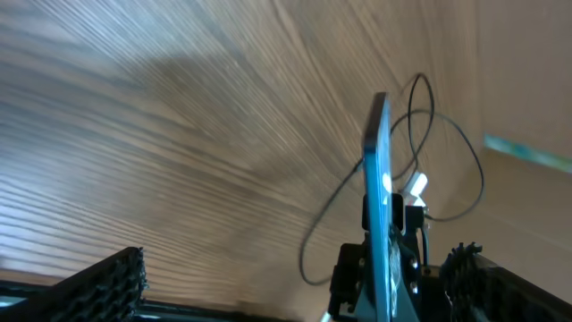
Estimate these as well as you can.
- greater camera distance (the spot at column 56, row 127, the spot at column 203, row 28): spot at column 203, row 28
- est. distance the spot at column 53, row 249 to the spot at column 226, row 120 (millimetres): 203
- the spot at column 89, row 124 z-depth (millimetres): 245
- the spot at column 53, row 249 distance from lens (millimetres): 263
